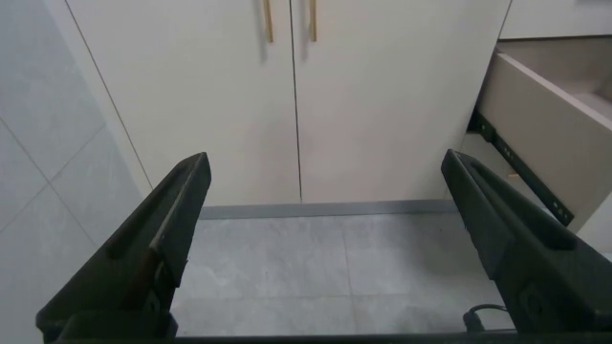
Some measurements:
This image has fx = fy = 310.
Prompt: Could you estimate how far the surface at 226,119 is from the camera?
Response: 73.6 centimeters

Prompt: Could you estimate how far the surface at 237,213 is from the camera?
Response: 104.9 centimeters

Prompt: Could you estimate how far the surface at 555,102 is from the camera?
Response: 51.6 centimeters

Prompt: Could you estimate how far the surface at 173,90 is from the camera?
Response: 68.0 centimeters

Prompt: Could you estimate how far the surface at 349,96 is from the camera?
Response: 70.5 centimeters

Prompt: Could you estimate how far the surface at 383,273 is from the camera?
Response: 88.2 centimeters

